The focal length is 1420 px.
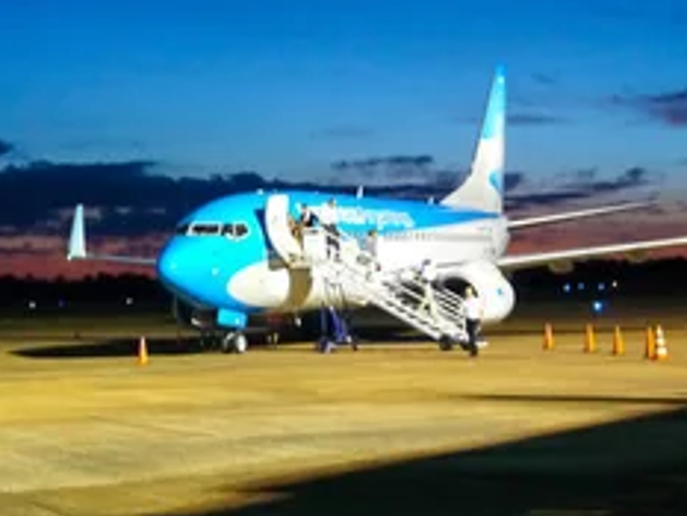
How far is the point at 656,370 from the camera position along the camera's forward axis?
25314 millimetres

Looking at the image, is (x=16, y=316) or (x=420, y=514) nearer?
(x=420, y=514)

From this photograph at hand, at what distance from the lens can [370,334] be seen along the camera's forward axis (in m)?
38.2

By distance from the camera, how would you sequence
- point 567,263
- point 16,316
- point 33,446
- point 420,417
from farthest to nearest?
point 16,316, point 567,263, point 420,417, point 33,446

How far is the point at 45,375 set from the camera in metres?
25.1

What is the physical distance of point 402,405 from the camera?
1883cm

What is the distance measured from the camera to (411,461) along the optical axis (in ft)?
43.8

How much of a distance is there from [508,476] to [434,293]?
2091 cm

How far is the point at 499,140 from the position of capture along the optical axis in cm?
4598

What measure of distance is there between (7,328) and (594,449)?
1509 inches

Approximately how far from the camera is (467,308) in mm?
29614

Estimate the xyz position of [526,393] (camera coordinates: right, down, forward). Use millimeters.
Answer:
(2545, 1895, 20427)

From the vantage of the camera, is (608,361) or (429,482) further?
(608,361)

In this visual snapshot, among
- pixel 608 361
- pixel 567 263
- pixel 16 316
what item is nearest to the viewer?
pixel 608 361

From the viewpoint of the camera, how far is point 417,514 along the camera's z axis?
34.1 feet

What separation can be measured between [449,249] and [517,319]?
56.6ft

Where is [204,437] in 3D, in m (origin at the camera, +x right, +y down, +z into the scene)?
(-1.47, 1.91, 15.11)

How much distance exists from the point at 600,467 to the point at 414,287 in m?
24.0

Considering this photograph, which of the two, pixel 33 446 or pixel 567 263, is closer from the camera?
pixel 33 446

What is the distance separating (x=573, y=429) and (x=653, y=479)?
12.4ft

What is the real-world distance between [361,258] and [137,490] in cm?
1982

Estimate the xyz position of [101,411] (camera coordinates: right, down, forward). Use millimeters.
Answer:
(-3107, 1975, 18177)

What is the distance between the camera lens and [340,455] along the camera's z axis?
45.1ft
